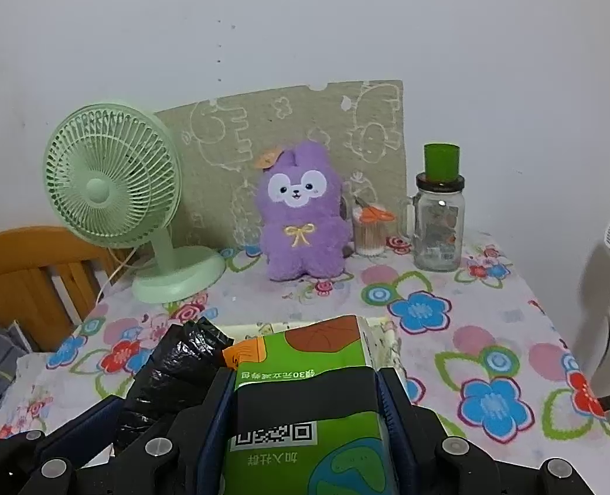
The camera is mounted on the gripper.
- please estimate depth for the surface at (399, 28)
(in inches)
= 19.6
- What distance separates the surface at (446, 151) from the surface at (302, 170) in inches?
= 8.7
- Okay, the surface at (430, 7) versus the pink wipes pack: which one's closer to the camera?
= pink wipes pack not visible
